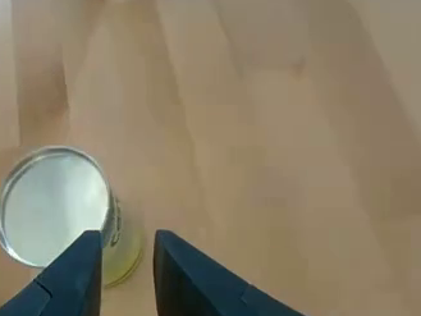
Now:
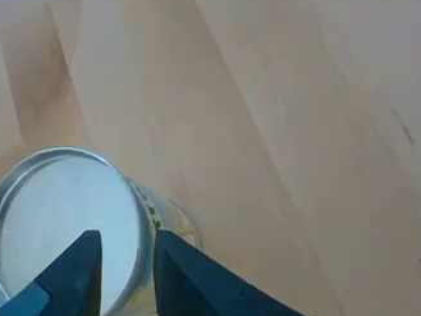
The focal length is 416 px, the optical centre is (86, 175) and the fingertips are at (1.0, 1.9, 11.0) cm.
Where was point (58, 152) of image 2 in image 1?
[60, 150]
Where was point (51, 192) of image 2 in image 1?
[50, 178]
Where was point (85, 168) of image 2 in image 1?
[77, 165]
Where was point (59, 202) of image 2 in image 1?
[55, 186]
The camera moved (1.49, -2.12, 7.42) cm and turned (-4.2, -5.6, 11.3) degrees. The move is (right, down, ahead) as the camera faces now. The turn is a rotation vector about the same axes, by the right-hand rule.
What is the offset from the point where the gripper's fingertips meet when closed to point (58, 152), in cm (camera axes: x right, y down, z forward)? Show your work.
In image 1: (60, 150)
Lens distortion: small
Without the rotation = (60, 150) rotated by (4.2, 5.6, -11.3) degrees = (93, 121)
Shift in x = 93 - 58 = 35 px
Pixels from centre = 93 - 86 = 7 px
Depth = (focal length * move right - pixels from centre * move ahead) / shift = (416 * 1.49 - 7 * 7.42) / 35 = (619.84 - 51.94) / 35 = 567.9 / 35 = 16.2 cm
Right of the camera = (x - centre x) * depth / focal length = (58 - 86) * 16.2 / 416 = -1.1 cm
Down from the camera = (y - centre y) * depth / focal length = (152 - 175) * 16.2 / 416 = -0.9 cm
From the fingertips = (right, down, depth) - fingertips = (-1.1, -0.9, 16.2) - (1.0, 1.9, 11.0) = (-2.1, -2.8, 5.2) cm
Between the fingers? no
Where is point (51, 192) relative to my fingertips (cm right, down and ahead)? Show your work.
In image 1: (50, 178)
Lens distortion: small
Without the rotation = (50, 178) rotated by (4.2, 5.6, -11.3) degrees = (89, 151)
Shift in y = 151 - 192 = -41 px
Pixels from centre = 151 - 175 = -24 px
Depth = (focal length * move down - pixels from centre * move ahead) / shift = (416 * (-2.12) - (-24) * 7.42) / (-41) = (-881.92 - (-178.08)) / (-41) = -703.84 / (-41) = 17.2 cm
Right of the camera = (x - centre x) * depth / focal length = (51 - 86) * 17.2 / 416 = -1.4 cm
Down from the camera = (y - centre y) * depth / focal length = (192 - 175) * 17.2 / 416 = 0.7 cm
From the fingertips = (right, down, depth) - fingertips = (-1.4, 0.7, 17.2) - (1.0, 1.9, 11.0) = (-2.4, -1.2, 6.2) cm
Between the fingers? no
